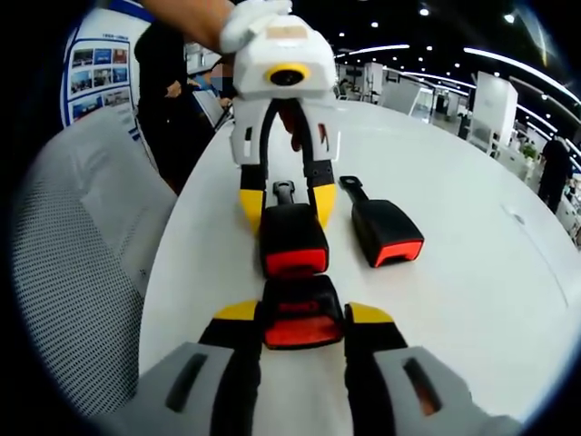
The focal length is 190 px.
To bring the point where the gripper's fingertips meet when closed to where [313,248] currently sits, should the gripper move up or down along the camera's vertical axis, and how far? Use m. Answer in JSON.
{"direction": "up", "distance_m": 0.043}

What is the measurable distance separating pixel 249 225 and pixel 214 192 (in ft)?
0.327

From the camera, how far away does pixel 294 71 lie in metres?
0.094

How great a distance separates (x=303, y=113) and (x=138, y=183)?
236 millimetres

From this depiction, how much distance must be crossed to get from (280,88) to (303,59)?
0.038 m

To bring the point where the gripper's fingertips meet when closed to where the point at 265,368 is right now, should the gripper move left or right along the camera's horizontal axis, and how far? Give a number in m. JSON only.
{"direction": "left", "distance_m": 0.025}

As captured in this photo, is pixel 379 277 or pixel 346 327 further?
pixel 379 277

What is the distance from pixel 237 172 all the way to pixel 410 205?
269mm

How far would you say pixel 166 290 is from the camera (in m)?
0.136

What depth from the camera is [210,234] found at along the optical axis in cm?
19.0

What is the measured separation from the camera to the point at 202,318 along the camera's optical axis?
0.397 feet

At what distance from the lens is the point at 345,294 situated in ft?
0.453

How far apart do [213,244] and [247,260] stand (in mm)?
44

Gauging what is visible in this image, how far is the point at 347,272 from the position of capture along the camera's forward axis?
0.154 metres

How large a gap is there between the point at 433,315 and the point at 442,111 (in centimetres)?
655.8

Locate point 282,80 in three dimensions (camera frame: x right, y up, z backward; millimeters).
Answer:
(-10, 95, -104)

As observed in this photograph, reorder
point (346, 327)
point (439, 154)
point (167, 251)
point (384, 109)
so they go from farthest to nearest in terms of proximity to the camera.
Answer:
point (384, 109)
point (439, 154)
point (167, 251)
point (346, 327)

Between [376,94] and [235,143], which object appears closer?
[235,143]

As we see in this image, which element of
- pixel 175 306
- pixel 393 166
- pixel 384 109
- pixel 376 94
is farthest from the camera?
pixel 376 94

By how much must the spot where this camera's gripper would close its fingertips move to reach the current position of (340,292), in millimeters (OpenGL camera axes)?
(29, 7, -14)

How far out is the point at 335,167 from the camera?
0.986 feet

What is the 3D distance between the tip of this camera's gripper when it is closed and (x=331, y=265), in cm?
4.9

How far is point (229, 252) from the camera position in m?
0.172

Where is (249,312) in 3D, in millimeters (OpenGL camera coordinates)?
(-26, -49, -93)

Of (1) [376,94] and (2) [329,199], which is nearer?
(2) [329,199]

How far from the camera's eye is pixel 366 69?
4.564 metres

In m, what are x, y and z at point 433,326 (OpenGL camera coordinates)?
(0.107, -0.083, -0.106)
